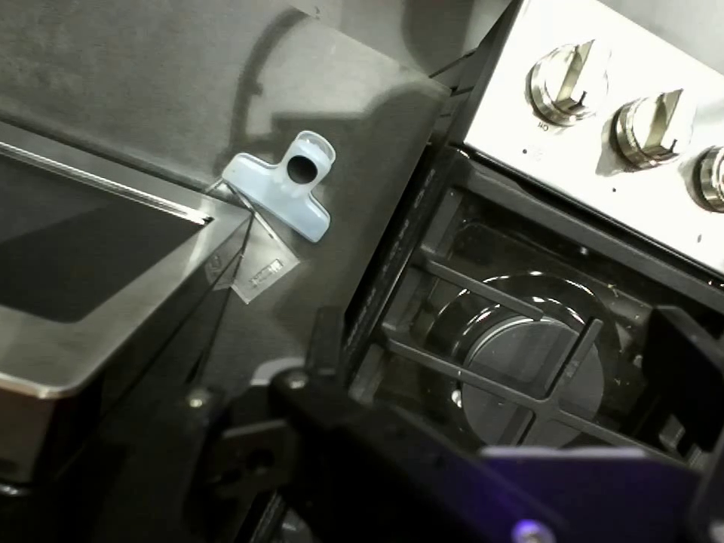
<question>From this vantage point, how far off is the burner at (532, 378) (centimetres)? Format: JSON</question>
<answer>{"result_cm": 40.1}</answer>
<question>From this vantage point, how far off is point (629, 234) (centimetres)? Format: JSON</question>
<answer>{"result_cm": 37.4}</answer>
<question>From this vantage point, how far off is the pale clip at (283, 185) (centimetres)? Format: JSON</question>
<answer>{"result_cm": 42.1}</answer>
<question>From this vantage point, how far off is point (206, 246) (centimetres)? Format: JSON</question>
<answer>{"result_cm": 30.4}</answer>
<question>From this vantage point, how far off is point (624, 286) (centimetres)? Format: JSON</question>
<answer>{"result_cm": 42.3}</answer>
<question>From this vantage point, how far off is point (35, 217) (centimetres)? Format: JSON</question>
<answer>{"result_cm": 27.6}</answer>
